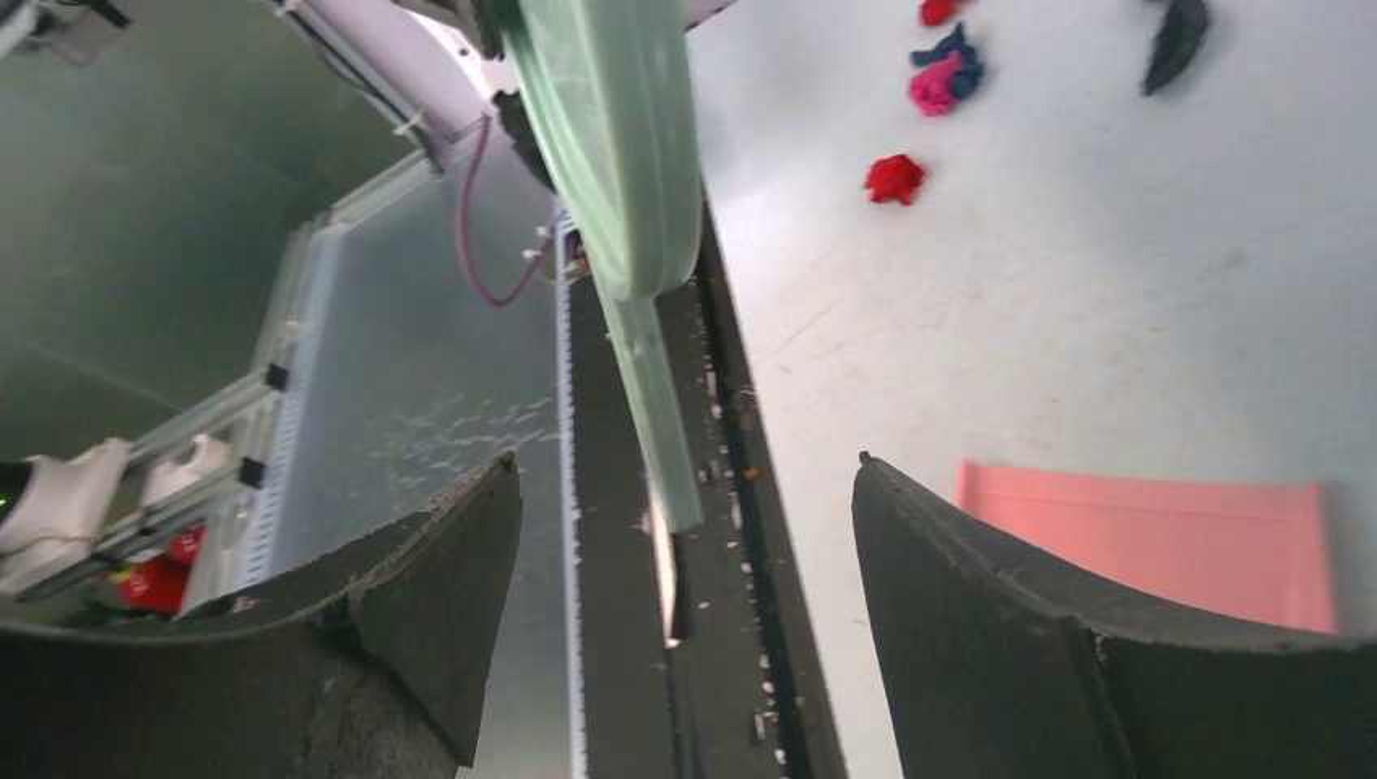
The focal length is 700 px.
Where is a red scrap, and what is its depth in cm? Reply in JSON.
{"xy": [897, 174], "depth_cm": 46.9}
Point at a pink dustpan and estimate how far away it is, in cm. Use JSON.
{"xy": [1212, 544], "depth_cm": 30.4}
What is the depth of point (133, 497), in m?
0.825
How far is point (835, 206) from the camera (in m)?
0.509
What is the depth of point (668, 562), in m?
0.432
